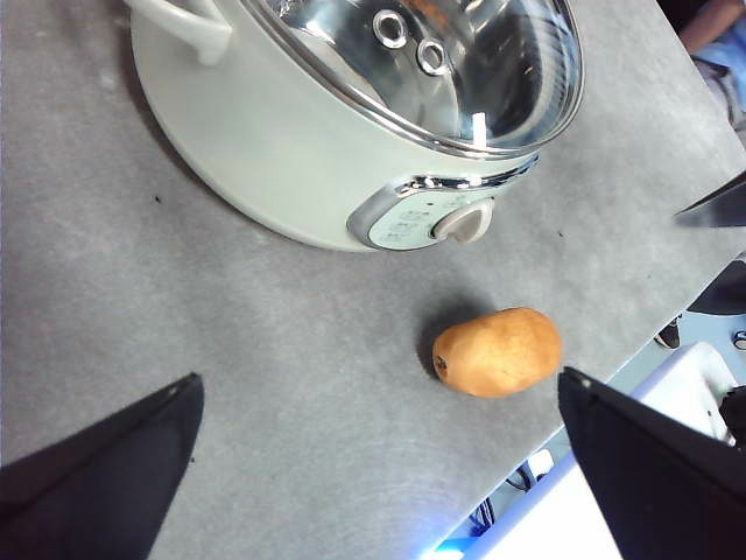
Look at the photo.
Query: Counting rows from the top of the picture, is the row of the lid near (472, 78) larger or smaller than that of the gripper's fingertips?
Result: smaller
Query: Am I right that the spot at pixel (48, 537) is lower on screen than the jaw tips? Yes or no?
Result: yes
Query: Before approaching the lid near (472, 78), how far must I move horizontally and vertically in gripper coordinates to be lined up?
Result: 6.7 cm to the right and 7.4 cm up
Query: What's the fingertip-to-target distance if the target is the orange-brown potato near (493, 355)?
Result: 21.6 cm
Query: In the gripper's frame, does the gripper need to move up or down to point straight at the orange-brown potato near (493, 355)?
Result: down
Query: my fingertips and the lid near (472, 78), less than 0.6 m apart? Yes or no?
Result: yes
